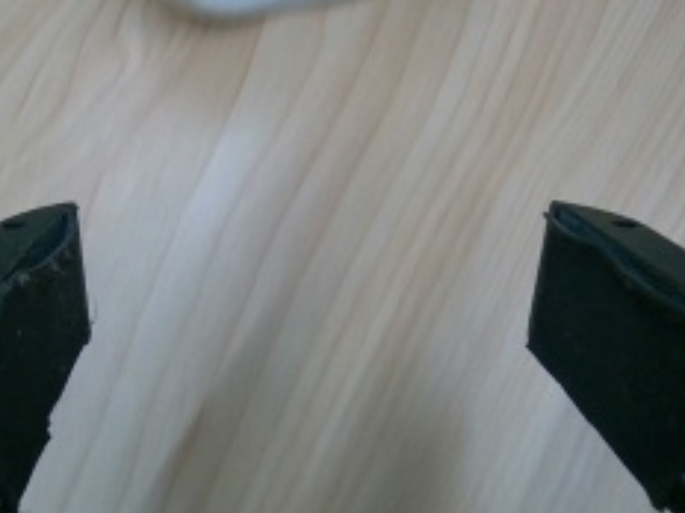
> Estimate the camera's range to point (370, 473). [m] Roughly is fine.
0.12
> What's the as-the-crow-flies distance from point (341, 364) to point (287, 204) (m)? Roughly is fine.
0.04
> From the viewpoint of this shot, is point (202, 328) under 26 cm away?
Yes.
